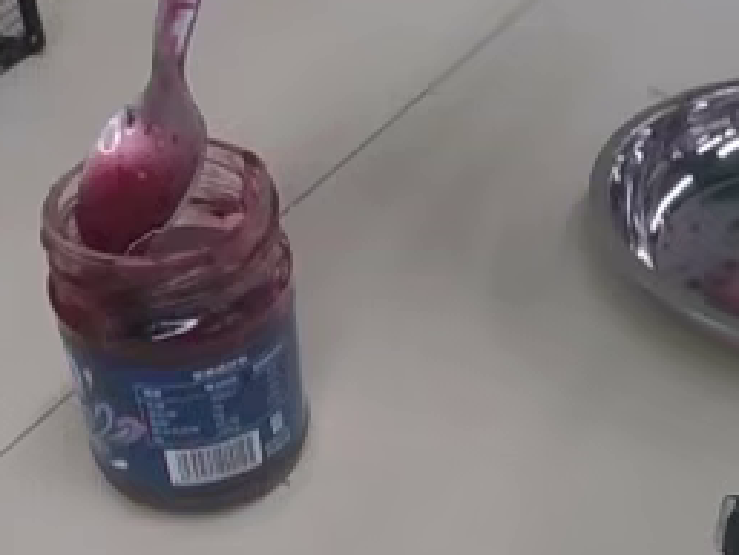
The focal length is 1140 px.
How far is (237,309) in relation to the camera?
0.26 meters

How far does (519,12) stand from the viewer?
0.51m

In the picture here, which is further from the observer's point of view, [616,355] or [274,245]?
[616,355]

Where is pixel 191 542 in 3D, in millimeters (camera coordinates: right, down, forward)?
(-45, 67, 283)

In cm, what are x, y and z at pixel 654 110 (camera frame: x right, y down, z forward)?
(8.9, -5.1, 38.3)

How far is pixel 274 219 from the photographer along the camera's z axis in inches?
10.47

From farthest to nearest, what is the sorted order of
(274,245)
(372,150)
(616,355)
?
1. (372,150)
2. (616,355)
3. (274,245)

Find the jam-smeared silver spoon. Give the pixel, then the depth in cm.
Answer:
(159,90), 26.0 cm

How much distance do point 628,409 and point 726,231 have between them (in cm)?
7.9

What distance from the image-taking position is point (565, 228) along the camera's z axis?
381 mm

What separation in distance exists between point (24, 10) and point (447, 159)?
7.78 inches

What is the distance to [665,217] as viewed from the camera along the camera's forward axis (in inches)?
14.41

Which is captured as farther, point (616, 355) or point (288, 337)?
point (616, 355)

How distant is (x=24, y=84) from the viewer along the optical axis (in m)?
0.48

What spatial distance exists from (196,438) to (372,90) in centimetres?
22.6

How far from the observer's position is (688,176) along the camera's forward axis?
37.6cm

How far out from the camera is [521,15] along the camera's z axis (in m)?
0.50

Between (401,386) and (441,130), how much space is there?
0.14 metres
